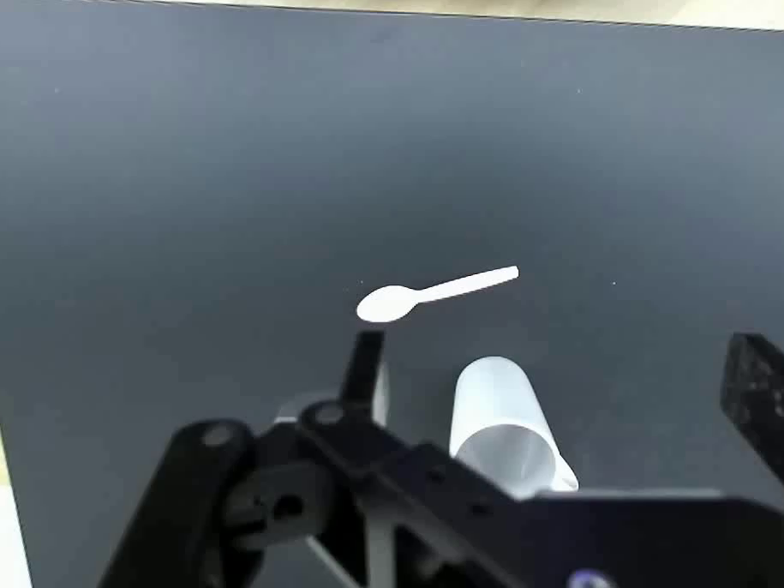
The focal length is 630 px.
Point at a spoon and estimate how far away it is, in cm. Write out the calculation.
Pixel: (435, 292)
Edge pixels: (357, 314), (490, 270)
Span in the image = sqrt((490 - 357)**2 + (314 - 270)**2) = 140 px
Physical span ~ 12.5 cm
Distance from the camera = focal length * physical span / span in the image = 630 * 12.5 / 140 = 56.2 cm
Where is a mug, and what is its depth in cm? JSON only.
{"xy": [494, 405], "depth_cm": 48.8}
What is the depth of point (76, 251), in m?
0.561
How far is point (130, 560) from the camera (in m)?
0.081
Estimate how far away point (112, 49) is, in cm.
50.6
